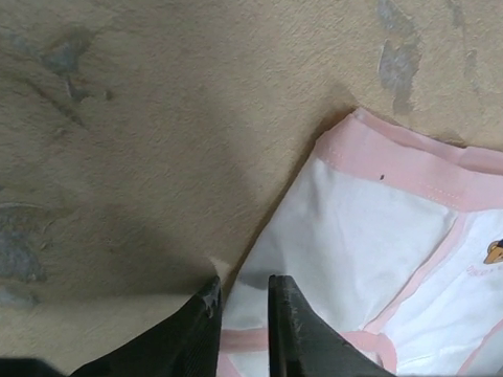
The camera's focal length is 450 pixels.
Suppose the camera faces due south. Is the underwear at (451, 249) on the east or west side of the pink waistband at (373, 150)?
west

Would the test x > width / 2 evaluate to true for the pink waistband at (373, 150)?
yes

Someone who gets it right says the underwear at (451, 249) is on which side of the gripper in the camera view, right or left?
right

